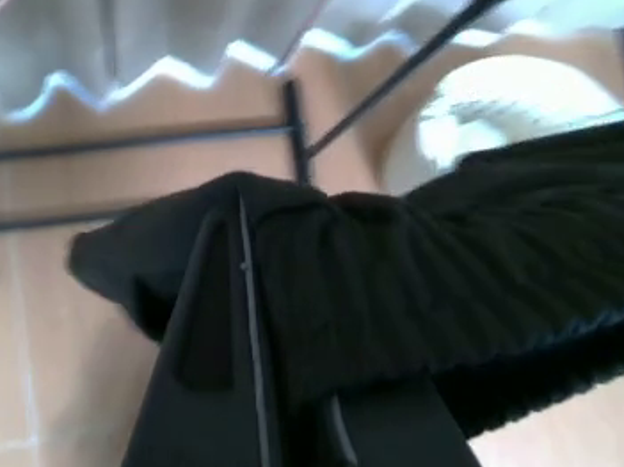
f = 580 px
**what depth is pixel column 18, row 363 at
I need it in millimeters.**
Pixel column 18, row 363 sits about 1172 millimeters away.

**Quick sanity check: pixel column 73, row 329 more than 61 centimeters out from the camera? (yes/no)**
Yes

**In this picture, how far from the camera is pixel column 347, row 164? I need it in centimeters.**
Somewhere near 147 centimeters.

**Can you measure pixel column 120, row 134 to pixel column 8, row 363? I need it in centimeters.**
I'd say 57 centimeters.

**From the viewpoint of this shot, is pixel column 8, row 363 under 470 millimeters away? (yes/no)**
No

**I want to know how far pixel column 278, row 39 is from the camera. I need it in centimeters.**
Close to 136 centimeters.

